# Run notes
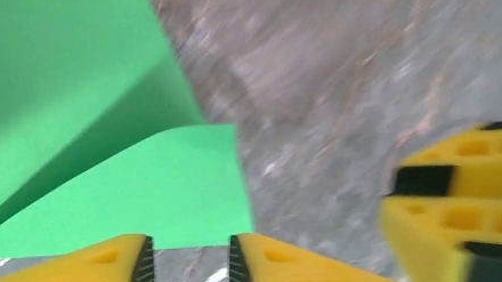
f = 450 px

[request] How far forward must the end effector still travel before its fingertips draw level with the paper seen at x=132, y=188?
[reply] approximately 6.0 centimeters
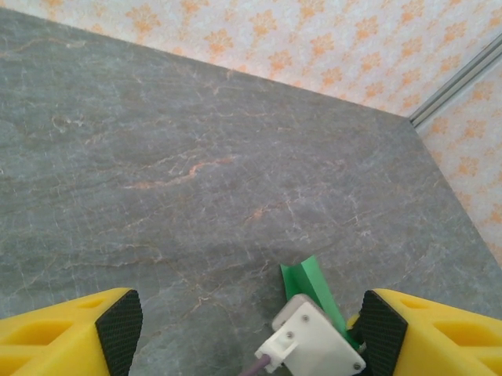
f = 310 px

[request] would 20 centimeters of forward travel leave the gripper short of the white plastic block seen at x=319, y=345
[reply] no
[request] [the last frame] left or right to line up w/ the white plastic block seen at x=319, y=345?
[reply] right
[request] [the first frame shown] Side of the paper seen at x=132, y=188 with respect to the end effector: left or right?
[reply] left
